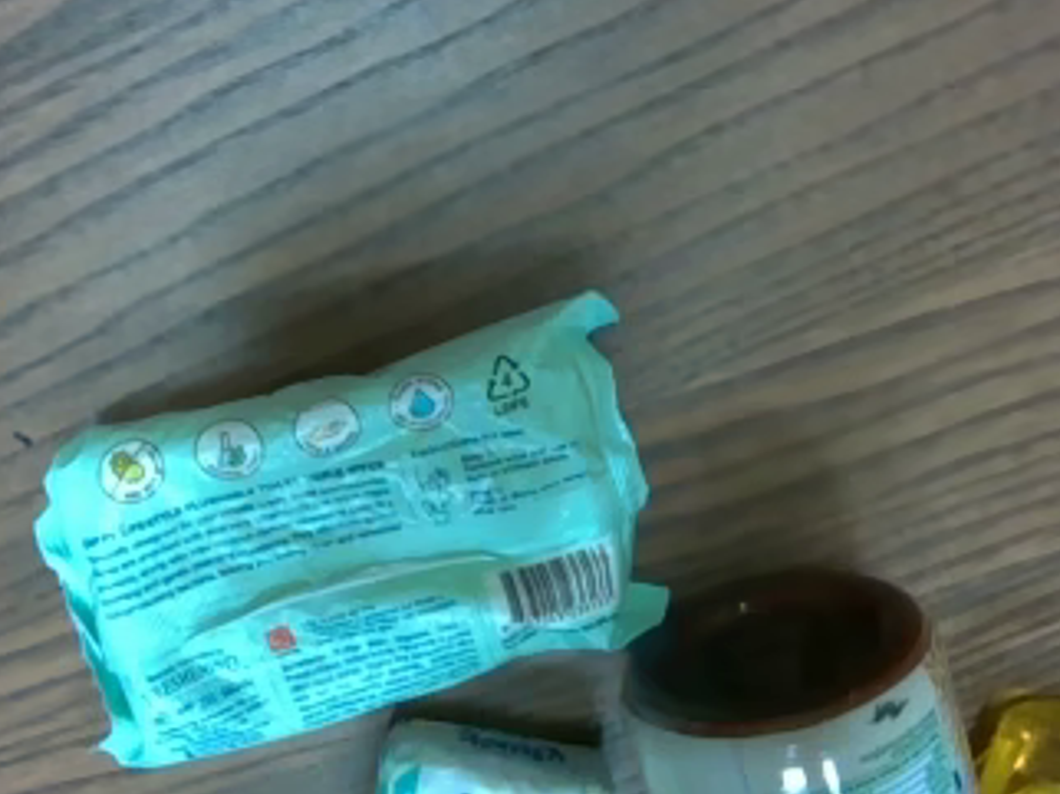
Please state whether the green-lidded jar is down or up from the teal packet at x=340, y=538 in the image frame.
down
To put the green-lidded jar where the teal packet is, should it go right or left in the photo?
left
